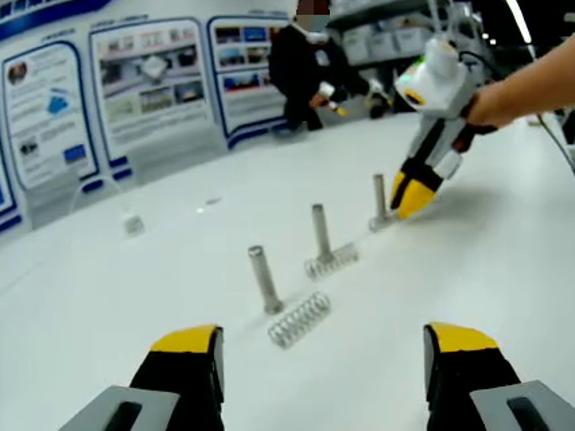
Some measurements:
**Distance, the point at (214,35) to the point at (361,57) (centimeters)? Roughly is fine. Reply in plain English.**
The point at (214,35) and the point at (361,57) are 148 centimeters apart.

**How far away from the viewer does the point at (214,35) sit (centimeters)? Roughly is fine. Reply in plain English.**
The point at (214,35) appears at a camera distance of 206 centimeters.

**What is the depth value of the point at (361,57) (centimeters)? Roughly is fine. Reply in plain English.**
In camera coordinates, the point at (361,57) has a depth of 252 centimeters.

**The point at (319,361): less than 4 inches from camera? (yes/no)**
No.

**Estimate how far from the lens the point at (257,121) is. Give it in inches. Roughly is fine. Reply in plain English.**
The camera is separated from the point at (257,121) by 99 inches.

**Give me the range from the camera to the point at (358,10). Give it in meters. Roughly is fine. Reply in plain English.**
In camera coordinates, the point at (358,10) has a depth of 2.20 meters.

